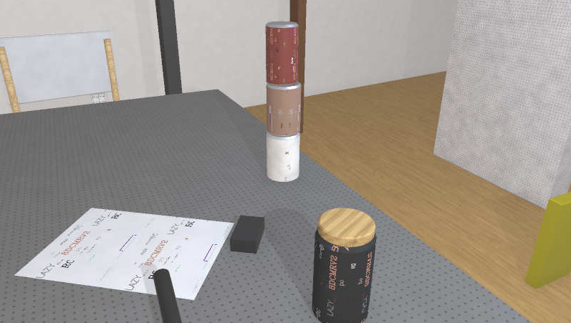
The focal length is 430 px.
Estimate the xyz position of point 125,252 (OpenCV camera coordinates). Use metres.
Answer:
(-0.272, 0.155, 0.737)

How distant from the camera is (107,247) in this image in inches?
29.52

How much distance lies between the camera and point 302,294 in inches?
25.50

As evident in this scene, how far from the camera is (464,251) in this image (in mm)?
1849

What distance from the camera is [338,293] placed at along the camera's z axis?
1.822 feet

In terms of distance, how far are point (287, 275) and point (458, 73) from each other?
85.22 inches

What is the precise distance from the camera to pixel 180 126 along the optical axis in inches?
51.43

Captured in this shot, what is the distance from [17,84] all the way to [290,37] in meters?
1.339

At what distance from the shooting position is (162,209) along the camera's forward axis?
34.12 inches

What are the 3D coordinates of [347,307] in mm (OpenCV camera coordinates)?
(80, 190, 564)

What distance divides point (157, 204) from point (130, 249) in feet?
0.504

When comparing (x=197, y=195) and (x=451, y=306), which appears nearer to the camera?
(x=451, y=306)

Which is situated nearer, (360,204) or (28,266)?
(28,266)

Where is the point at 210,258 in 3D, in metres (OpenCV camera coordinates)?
(-0.126, 0.162, 0.723)

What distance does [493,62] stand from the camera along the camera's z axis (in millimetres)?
2268

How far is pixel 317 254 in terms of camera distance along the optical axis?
0.561 meters

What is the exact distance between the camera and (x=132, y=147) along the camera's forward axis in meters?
1.157

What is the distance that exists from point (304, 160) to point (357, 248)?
57.2cm

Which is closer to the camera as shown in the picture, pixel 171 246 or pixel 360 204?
pixel 171 246

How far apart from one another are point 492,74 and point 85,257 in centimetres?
220.7

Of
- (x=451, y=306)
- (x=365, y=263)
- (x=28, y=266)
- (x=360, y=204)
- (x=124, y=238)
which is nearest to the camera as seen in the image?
(x=365, y=263)

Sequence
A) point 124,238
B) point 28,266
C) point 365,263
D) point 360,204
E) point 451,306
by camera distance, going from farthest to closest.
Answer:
point 360,204 > point 124,238 > point 28,266 > point 451,306 > point 365,263

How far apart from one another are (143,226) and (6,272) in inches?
8.73
